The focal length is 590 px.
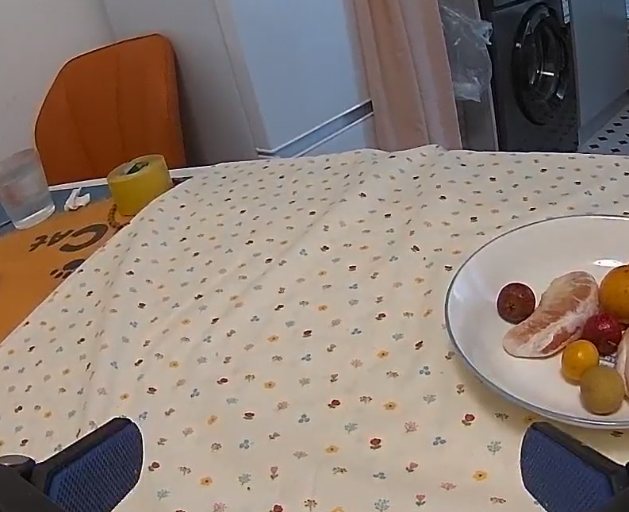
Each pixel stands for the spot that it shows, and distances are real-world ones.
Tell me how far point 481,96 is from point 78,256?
1371 mm

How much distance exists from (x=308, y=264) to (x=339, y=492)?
0.249 meters

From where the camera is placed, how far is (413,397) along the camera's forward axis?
1.172ft

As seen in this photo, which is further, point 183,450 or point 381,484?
point 183,450

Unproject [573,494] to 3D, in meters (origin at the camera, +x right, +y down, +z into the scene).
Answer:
(0.048, 0.044, 0.096)

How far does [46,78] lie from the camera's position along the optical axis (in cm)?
137.0

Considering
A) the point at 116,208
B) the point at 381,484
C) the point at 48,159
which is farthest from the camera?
the point at 48,159

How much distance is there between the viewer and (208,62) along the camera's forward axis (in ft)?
4.005

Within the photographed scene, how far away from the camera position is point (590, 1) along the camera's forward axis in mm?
2064

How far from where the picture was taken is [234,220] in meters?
0.636

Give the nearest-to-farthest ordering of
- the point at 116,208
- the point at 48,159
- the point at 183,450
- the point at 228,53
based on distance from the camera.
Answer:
the point at 183,450 < the point at 116,208 < the point at 228,53 < the point at 48,159

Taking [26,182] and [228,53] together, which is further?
[228,53]

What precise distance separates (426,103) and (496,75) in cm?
42.5

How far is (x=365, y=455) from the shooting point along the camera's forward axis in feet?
1.074

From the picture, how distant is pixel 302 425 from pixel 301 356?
0.224 ft

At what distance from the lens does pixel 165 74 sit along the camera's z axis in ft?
4.012

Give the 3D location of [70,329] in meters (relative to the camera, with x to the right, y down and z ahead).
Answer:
(-0.229, 0.067, 0.519)

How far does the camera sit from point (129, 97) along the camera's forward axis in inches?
50.60

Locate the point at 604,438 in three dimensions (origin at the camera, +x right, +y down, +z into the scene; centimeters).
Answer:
(15.8, 9.9, 28.5)

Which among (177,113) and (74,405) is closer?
(74,405)

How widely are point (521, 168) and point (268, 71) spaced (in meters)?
0.729

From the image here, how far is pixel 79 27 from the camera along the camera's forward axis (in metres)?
1.389

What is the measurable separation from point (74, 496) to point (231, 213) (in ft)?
1.866
